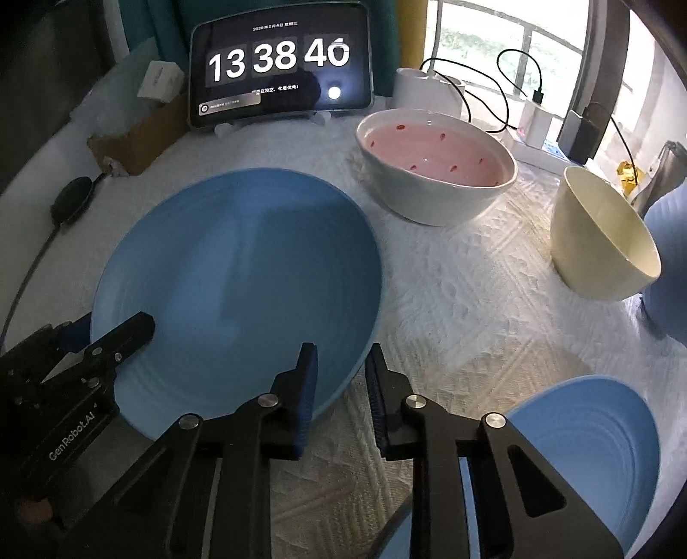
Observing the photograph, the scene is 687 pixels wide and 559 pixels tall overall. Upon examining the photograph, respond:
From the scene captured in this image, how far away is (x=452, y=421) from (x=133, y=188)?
1.219ft

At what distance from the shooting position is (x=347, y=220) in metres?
0.163

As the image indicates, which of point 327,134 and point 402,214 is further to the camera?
point 327,134

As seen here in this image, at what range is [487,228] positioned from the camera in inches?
7.40

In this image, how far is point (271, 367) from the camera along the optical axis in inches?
5.24

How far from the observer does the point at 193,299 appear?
0.511 ft

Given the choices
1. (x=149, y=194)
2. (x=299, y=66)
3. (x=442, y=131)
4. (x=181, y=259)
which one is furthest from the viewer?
(x=299, y=66)

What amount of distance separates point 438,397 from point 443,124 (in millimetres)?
218

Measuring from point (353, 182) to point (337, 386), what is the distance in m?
0.171

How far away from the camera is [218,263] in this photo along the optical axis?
16.9 centimetres

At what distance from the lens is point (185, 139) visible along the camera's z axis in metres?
0.296

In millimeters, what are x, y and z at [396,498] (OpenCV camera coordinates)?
(28, 106, 95)

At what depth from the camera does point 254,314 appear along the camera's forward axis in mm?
151

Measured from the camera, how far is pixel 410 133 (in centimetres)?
20.1

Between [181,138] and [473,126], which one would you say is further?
[181,138]

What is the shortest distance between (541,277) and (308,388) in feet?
0.611

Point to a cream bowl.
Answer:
(601, 237)

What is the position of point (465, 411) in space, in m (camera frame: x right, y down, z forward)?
(0.067, 0.069, 0.117)
